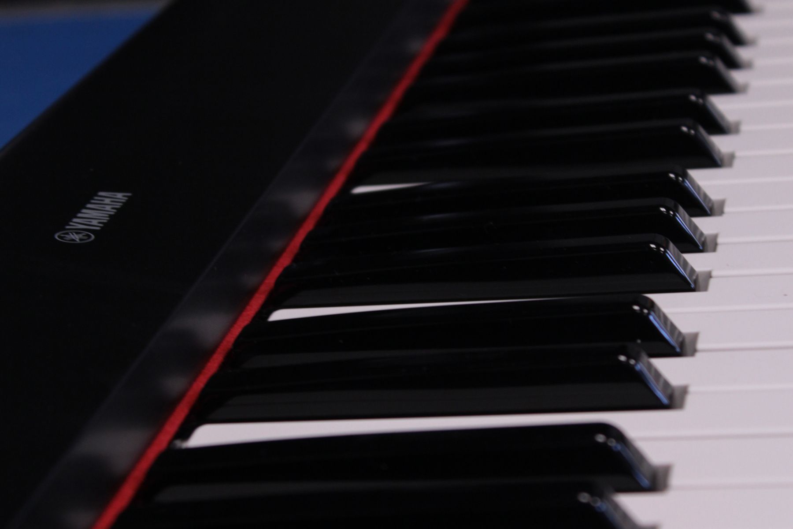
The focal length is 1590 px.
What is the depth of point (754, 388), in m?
0.295
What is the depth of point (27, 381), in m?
0.293
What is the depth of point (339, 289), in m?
0.342
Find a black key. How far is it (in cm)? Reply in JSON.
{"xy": [417, 459], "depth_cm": 28.5}
